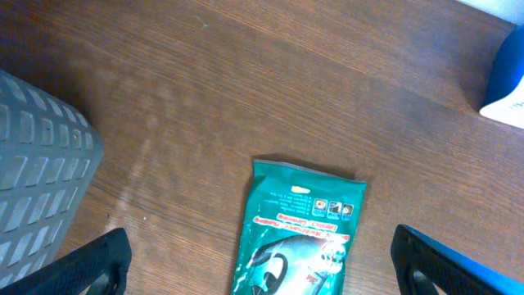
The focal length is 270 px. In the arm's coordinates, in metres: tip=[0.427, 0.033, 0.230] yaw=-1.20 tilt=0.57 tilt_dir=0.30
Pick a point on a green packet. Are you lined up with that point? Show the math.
Green packet: pixel (304, 201)
Spot straight below the gripper: (252, 196)
Gap right in the picture ≈ 0.062 m
Gap up in the picture ≈ -0.005 m
Picture right, in the arm's axes = (cos(yaw), sin(yaw)) = (cos(-1.20), sin(-1.20)) = (0.362, -0.932)
Picture up, in the arm's axes = (-sin(yaw), cos(yaw)) = (0.932, 0.362)
Move = gap right × picture right + gap up × picture up = 0.062 × (0.362, -0.932) + (-0.005) × (0.932, 0.362) = (0.018, -0.060) m
New position = tip + move = (0.427, 0.033) + (0.018, -0.060) = (0.445, -0.027) m
Length of the move = √(0.018² + (-0.060)²) = 0.063 m
Lined up (within 0.02 m)? 0.063 ≥ 0.02, so no
